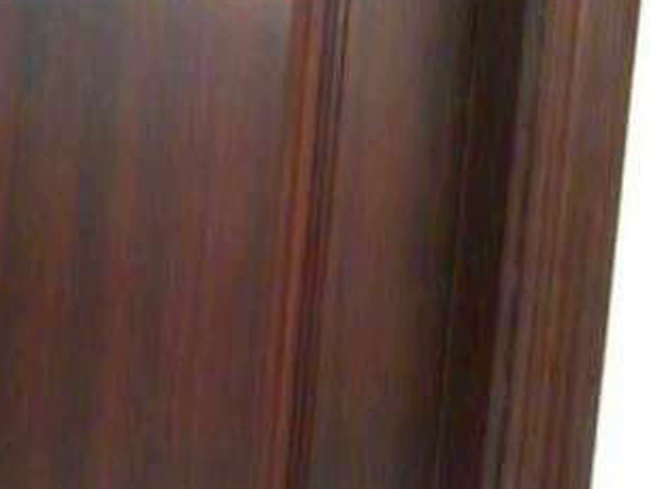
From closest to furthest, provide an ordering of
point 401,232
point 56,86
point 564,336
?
1. point 564,336
2. point 56,86
3. point 401,232

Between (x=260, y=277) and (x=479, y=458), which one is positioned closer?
(x=479, y=458)

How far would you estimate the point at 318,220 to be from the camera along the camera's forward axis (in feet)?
2.042

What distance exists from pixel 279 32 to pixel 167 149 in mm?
125

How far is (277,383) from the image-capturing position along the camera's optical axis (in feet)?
2.024

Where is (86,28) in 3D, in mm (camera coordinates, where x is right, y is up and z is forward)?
(-207, 140, 585)

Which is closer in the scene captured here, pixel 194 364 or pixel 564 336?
pixel 564 336

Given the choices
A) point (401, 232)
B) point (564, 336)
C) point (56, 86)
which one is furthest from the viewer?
point (401, 232)

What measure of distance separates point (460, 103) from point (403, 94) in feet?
0.164

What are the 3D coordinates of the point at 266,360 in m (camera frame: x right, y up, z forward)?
(-0.053, -0.078, 0.615)

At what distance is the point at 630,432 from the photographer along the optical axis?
0.563 meters

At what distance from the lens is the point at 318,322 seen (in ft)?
2.043

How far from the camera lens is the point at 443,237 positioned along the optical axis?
638 mm

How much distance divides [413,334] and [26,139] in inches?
14.34

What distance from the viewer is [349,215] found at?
2.055 ft

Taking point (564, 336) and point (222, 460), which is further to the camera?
point (222, 460)

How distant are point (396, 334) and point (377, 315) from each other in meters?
0.022

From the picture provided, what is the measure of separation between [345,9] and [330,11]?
1.3cm

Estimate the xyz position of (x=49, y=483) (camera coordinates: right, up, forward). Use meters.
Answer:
(-0.244, -0.159, 0.582)

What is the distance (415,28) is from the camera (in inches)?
25.04

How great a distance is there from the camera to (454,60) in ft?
2.106

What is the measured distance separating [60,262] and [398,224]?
0.299 metres

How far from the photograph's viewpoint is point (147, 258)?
0.596m
